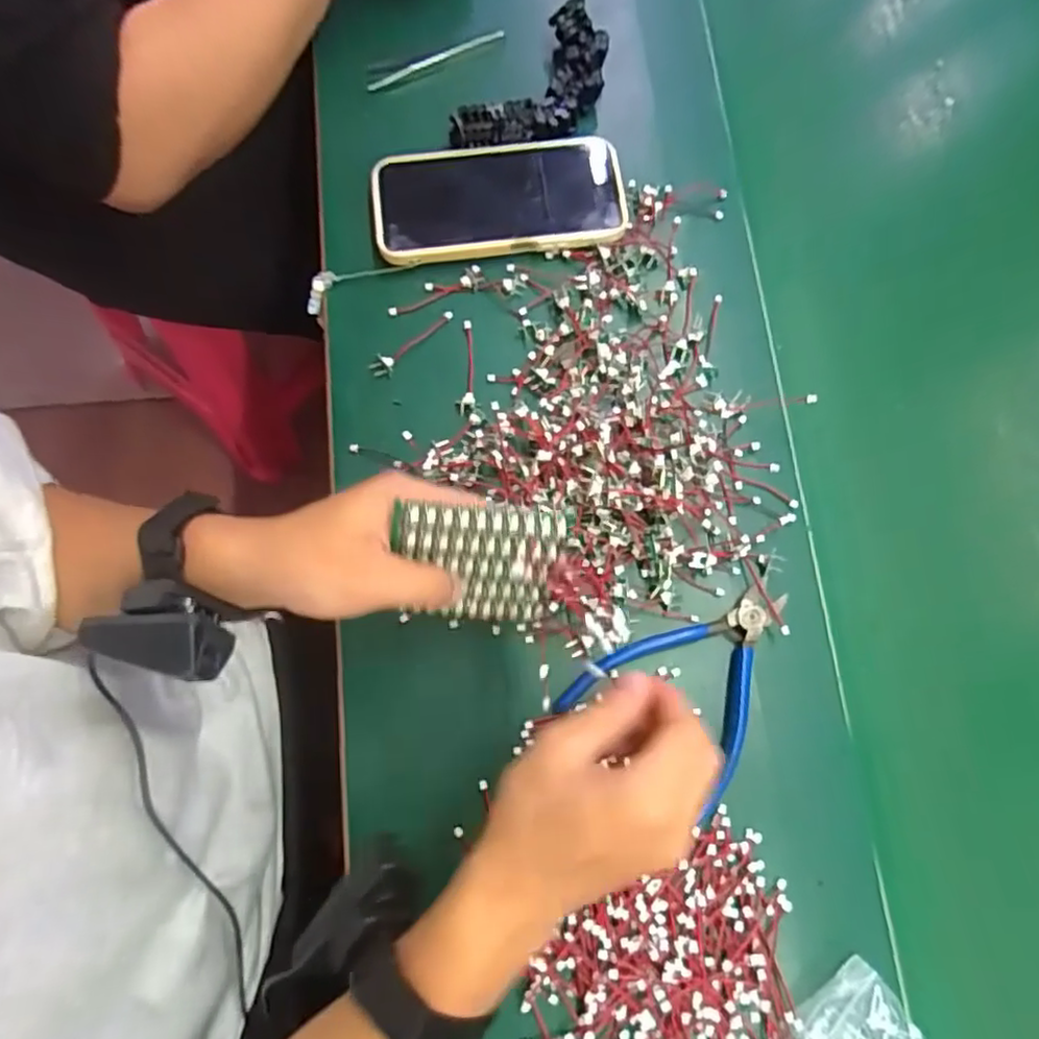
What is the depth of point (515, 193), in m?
0.449
